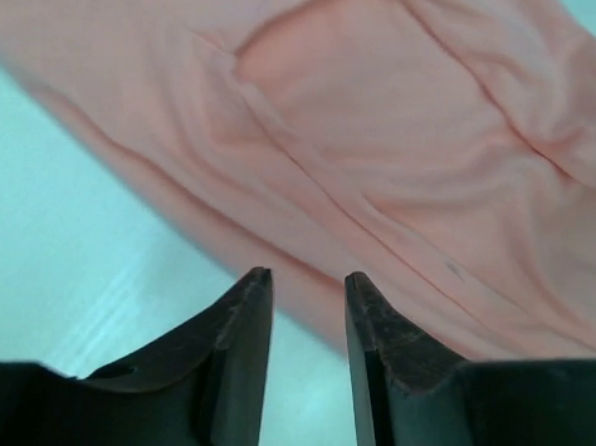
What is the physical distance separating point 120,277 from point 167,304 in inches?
1.05

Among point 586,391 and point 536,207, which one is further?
point 536,207

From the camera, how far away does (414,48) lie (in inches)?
10.64

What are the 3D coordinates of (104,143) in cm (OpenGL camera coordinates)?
(-9.3, 3.8, -24.2)

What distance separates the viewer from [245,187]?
248 millimetres

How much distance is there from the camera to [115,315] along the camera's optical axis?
0.807 feet

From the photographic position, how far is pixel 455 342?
10.85 inches

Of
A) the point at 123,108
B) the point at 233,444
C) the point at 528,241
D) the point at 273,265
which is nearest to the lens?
the point at 233,444

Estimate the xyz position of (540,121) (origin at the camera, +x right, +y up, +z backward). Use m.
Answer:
(0.145, 0.061, -0.286)

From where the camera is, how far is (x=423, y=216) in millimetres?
266

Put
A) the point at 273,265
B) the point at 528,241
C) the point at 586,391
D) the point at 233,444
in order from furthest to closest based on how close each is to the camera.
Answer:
1. the point at 528,241
2. the point at 273,265
3. the point at 233,444
4. the point at 586,391

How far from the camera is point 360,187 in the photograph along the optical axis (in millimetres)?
258

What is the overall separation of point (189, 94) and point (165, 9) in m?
0.042

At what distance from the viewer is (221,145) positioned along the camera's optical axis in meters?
0.244

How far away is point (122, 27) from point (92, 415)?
22.8 cm

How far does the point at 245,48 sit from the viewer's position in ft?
0.812

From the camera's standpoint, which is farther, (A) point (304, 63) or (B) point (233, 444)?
(A) point (304, 63)

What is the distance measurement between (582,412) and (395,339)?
0.062 meters

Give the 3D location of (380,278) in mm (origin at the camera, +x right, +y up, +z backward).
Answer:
(44, -30, -262)

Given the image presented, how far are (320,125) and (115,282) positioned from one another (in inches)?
5.10

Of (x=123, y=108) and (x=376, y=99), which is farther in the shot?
(x=376, y=99)

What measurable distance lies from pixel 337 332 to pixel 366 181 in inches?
3.26

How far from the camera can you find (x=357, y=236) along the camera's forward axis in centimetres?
25.7
